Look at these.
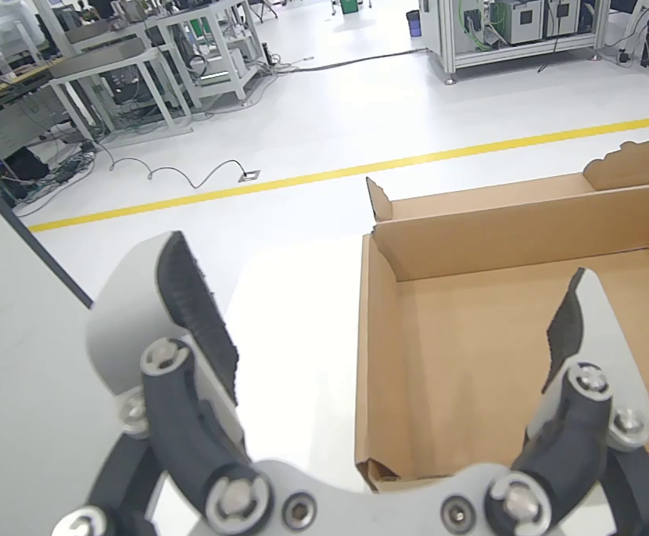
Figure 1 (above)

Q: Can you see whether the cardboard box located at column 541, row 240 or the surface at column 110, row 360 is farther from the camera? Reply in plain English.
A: Between the cardboard box located at column 541, row 240 and the surface at column 110, row 360, the more distant from the lens is the cardboard box located at column 541, row 240.
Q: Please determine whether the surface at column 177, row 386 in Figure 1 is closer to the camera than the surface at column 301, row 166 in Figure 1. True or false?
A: true
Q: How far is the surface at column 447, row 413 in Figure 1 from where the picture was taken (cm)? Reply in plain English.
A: The image puts the surface at column 447, row 413 in Figure 1 at a depth of 27 centimeters.
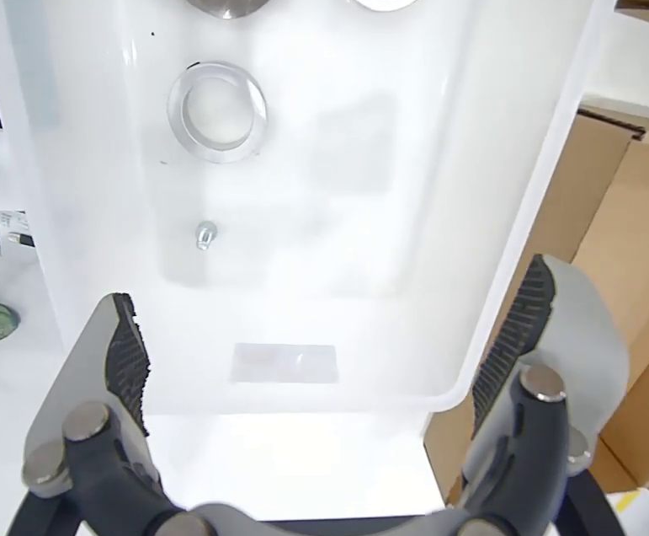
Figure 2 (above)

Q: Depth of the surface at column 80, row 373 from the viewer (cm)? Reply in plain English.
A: The range from the camera to the surface at column 80, row 373 is 9 centimeters.
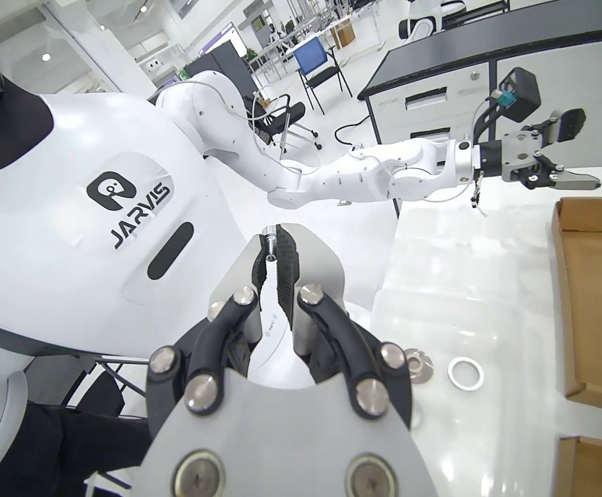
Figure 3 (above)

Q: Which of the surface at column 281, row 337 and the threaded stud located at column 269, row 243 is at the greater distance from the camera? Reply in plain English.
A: Between the surface at column 281, row 337 and the threaded stud located at column 269, row 243, the more distant from the lens is the surface at column 281, row 337.
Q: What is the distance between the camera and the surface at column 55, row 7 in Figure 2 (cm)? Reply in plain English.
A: Relative to the camera, the surface at column 55, row 7 in Figure 2 sits at a depth of 19 centimeters.
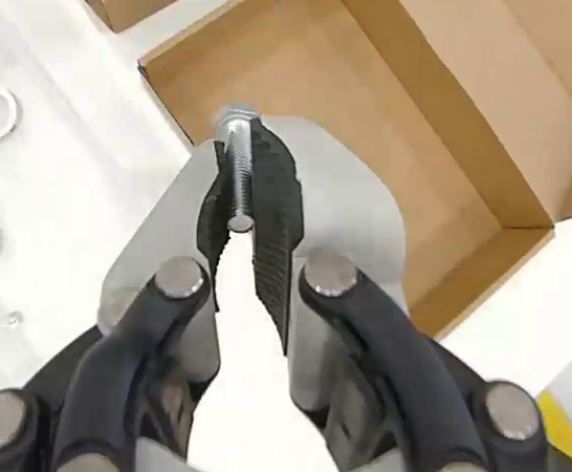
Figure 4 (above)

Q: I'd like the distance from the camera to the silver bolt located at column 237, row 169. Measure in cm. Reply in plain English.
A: The silver bolt located at column 237, row 169 lies at roughly 12 centimeters from the camera.
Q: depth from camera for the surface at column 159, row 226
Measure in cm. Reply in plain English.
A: In camera coordinates, the surface at column 159, row 226 has a depth of 10 centimeters.
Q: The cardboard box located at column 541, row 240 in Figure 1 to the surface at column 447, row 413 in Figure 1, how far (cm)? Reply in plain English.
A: The direct distance between the cardboard box located at column 541, row 240 in Figure 1 and the surface at column 447, row 413 in Figure 1 works out to 19 centimeters.
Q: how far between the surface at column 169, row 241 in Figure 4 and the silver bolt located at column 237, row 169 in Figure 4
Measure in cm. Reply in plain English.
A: The straight-line distance between the surface at column 169, row 241 in Figure 4 and the silver bolt located at column 237, row 169 in Figure 4 is 3 centimeters.
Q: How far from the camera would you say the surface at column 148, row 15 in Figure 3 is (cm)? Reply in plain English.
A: The range from the camera to the surface at column 148, row 15 in Figure 3 is 466 centimeters.
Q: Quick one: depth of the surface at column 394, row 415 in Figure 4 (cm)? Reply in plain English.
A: Relative to the camera, the surface at column 394, row 415 in Figure 4 sits at a depth of 7 centimeters.
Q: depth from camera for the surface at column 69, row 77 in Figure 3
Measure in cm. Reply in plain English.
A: The surface at column 69, row 77 in Figure 3 appears at a camera distance of 366 centimeters.
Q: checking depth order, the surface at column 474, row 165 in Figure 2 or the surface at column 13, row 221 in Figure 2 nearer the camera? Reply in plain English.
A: Looking at the surface at column 474, row 165 in Figure 2 and the surface at column 13, row 221 in Figure 2, the camera sits closer to the surface at column 474, row 165 in Figure 2.
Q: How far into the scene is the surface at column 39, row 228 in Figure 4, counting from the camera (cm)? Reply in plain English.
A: Measured from the camera, the surface at column 39, row 228 in Figure 4 is 43 centimeters away.
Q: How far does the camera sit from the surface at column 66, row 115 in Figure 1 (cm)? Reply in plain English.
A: The distance between the lens and the surface at column 66, row 115 in Figure 1 is 367 centimeters.
